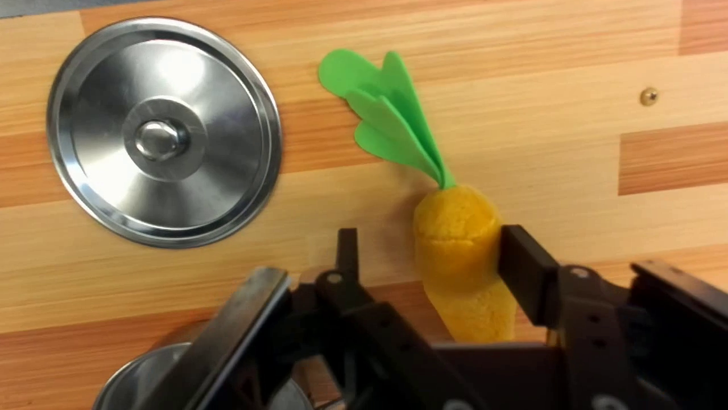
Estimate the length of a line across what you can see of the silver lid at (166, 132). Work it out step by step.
Actual size ~ 9.9 cm
Opposite edges: (48, 132), (280, 132)
Size in the image = 280 - 48 = 232 px
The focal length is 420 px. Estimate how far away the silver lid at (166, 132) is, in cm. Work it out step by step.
Distance = focal length * actual size / size in the image = 420 * 9.9 / 232 = 17.9 cm
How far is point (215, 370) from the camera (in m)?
0.083
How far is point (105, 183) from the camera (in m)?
0.186
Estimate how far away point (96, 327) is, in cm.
20.3
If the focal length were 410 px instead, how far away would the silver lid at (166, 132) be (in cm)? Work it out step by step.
Distance = focal length * actual size / size in the image = 410 * 9.9 / 232 = 17.5 cm
